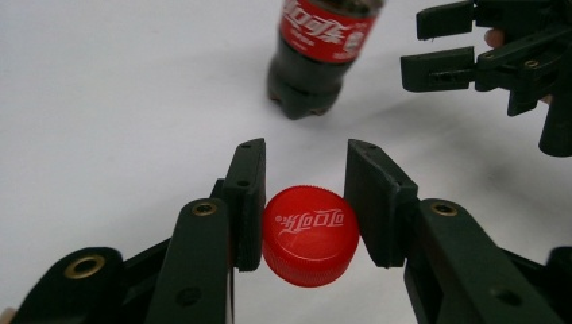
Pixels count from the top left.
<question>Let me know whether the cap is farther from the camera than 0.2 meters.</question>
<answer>Nope.</answer>
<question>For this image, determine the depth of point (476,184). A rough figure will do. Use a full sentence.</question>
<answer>Point (476,184) is at a depth of 0.26 meters.</answer>
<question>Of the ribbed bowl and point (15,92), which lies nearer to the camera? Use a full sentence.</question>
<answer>I'd need a view that shows the ribbed bowl, and this one doesn't.</answer>
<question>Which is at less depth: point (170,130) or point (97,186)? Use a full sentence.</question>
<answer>In this photo, of point (170,130) and point (97,186), the one closer to the camera is point (97,186).</answer>
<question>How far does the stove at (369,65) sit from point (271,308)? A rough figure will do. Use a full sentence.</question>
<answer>I don't see a stove.</answer>
